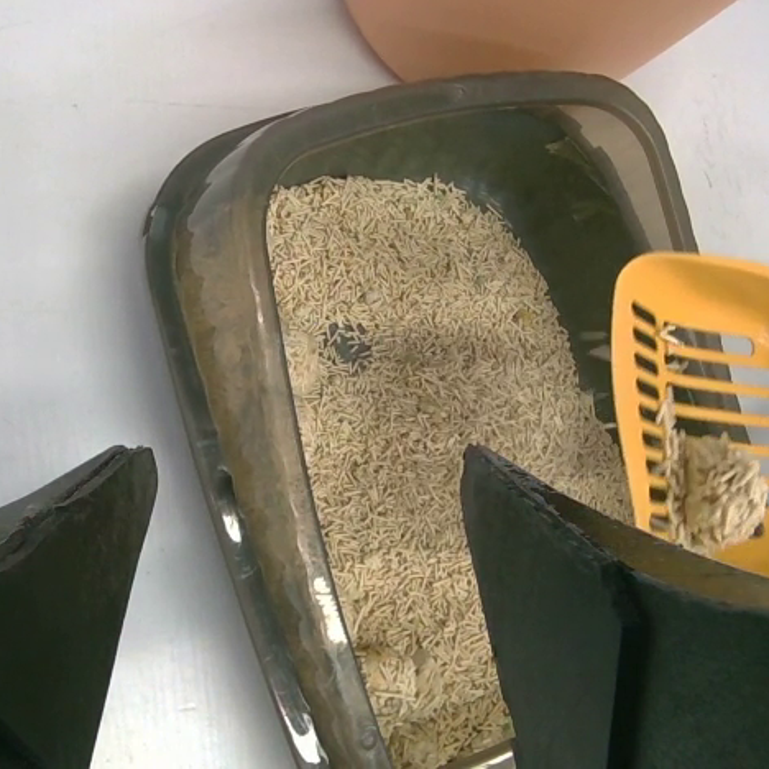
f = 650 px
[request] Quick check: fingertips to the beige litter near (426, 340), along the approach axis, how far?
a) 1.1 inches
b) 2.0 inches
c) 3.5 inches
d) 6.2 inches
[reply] d
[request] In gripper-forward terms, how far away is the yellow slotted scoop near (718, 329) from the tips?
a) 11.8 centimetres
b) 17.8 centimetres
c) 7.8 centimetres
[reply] c
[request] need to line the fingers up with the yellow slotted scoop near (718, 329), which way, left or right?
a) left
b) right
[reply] b
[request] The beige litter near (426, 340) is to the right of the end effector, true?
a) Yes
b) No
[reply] a
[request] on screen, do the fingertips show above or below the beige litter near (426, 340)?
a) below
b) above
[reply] a
